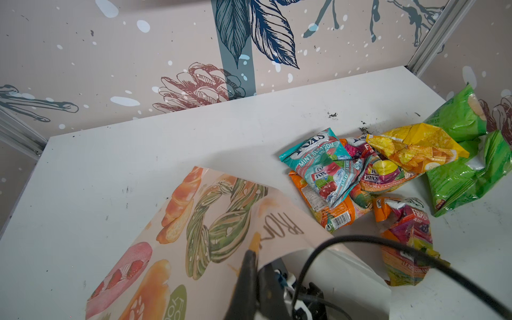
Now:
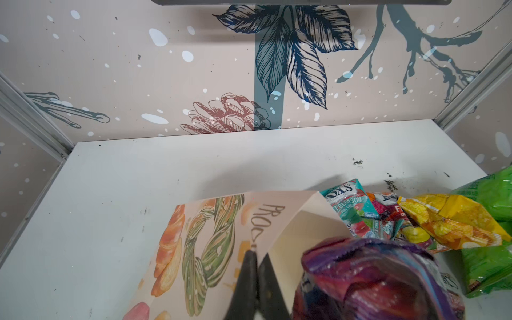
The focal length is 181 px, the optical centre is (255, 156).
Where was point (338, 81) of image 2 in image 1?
[305, 35]
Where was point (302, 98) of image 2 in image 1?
[272, 59]
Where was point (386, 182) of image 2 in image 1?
[360, 130]
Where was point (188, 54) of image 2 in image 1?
[143, 23]
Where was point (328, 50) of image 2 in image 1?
[288, 1]
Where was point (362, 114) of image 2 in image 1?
[335, 70]
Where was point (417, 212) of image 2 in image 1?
[384, 146]
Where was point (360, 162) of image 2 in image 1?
[335, 114]
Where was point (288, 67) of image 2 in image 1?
[251, 26]
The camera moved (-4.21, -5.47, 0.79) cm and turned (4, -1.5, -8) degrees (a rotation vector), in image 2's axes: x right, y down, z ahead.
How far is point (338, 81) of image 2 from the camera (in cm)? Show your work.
Same point in image 1: (305, 35)
Lens distortion: small, but non-square pixels can throw off triangulation
Depth by eye ≈ 49.2 cm
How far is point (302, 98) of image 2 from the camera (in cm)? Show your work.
Same point in image 1: (272, 59)
Lens distortion: small, but non-square pixels can throw off triangulation
Depth by eye ≈ 51.8 cm
